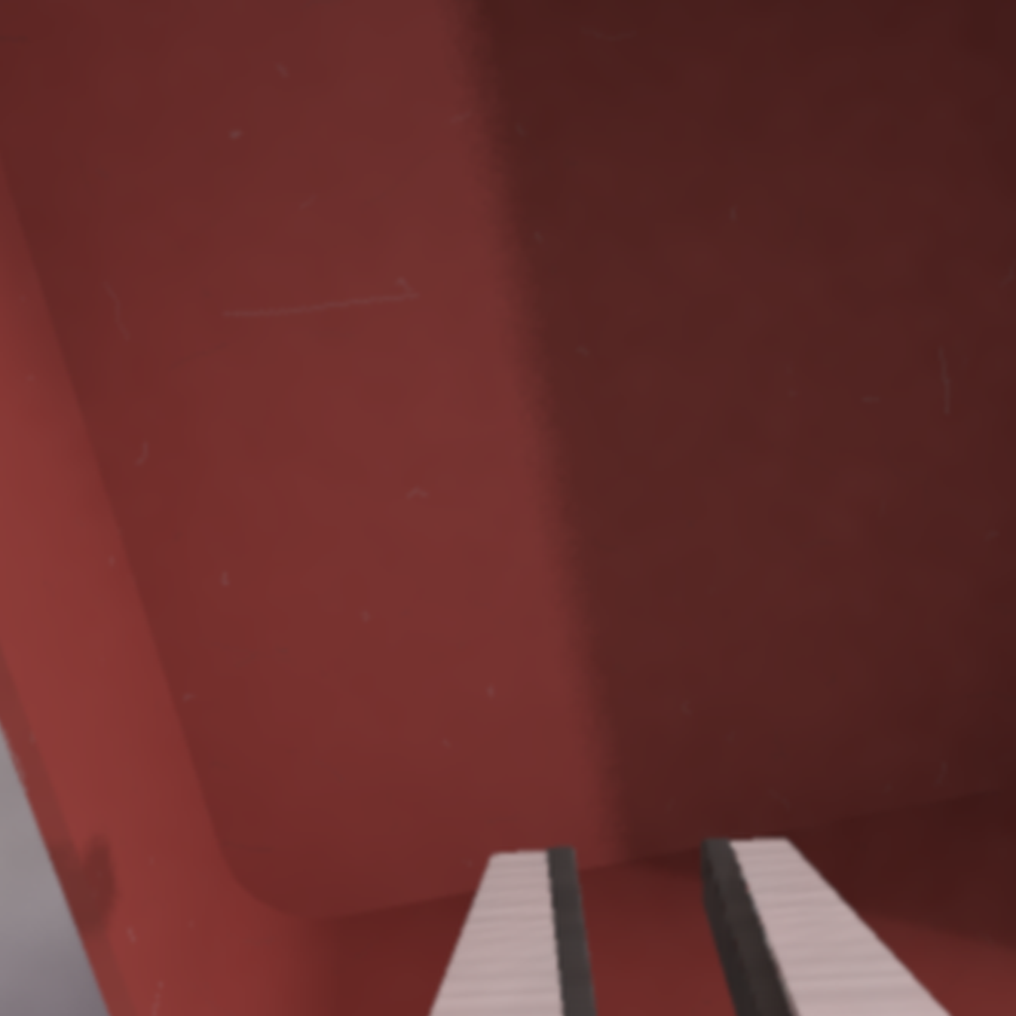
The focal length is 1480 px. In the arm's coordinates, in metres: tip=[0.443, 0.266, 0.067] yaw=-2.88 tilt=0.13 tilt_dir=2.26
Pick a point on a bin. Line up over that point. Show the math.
Bin: at (635, 445)
Where the gripper would land: (536, 510)
Offset right in the image ~ 0.013 m
Offset up in the image ~ 0.008 m
Image right, in the arm's axes = (cos(yaw), sin(yaw)) = (cos(-2.88), sin(-2.88)) = (-0.966, -0.259)
Image up, in the arm's axes = (-sin(yaw), cos(yaw)) = (0.259, -0.966)
Move = offset right * image right + offset up * image up = 0.013 * (-0.966, -0.259) + 0.008 * (0.259, -0.966) = (-0.010, -0.011) m
New position = tip + move = (0.443, 0.266) + (-0.010, -0.011) = (0.433, 0.255) m
Length of the move = sqrt((-0.010)**2 + (-0.011)**2) = 0.015 m
Already lined up (within 0.02 m)? 0.015 < 0.02, so yes
